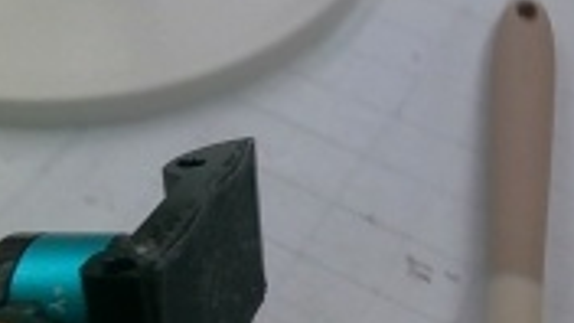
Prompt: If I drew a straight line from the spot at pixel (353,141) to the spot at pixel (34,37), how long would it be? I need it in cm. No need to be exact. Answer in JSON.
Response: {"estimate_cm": 11}

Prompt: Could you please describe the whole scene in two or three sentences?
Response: The view looks down on a whitish surface marked with faint grid-like lines and a few small dark marks. Part of a white object with a curved edge fills the upper left, and a long, light brown object with a rounded end and a small dark hole lies along the right side. A black gripper part with a metallic teal piece reaches in from the lower left.

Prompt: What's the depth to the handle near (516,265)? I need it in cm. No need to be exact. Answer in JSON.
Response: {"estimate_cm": 19}

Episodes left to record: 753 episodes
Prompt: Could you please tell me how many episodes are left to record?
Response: There are 753 episodes left to record.

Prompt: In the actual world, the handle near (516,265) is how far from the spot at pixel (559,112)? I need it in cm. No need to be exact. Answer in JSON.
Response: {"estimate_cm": 7}

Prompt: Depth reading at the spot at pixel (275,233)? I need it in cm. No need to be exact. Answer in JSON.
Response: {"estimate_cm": 21}

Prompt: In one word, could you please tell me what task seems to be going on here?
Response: Manipulation

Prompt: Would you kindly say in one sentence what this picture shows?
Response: A dark gripper part with a shiny teal section is seen above a pale surface with faint lines, with a rounded white object at the upper left and a light brown handle-like object on the right.

